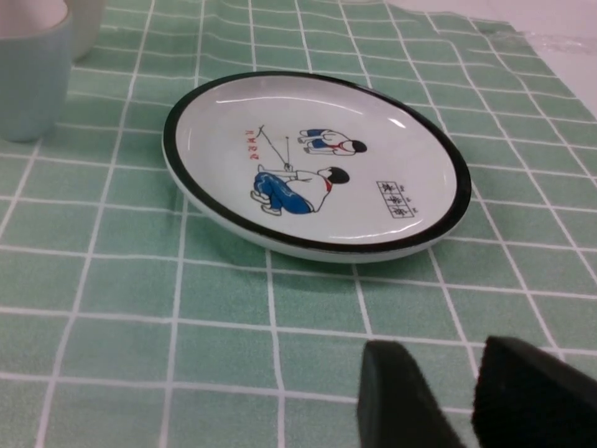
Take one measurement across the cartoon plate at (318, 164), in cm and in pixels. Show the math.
Real span ≈ 18.5 cm
Edges: (163, 131), (468, 204)
Apparent span = √((468 − 163)² + (204 − 131)²) = 314 px
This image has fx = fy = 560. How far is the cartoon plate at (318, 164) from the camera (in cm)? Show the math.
Distance from the camera = focal length × real span ÷ apparent span = 560 × 18.5 ÷ 314 = 33.0 cm
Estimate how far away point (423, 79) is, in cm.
47.2
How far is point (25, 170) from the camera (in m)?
0.33
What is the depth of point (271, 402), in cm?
24.3
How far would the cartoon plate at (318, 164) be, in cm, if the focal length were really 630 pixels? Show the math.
Distance from the camera = focal length × real span ÷ apparent span = 630 × 18.5 ÷ 314 = 37.1 cm
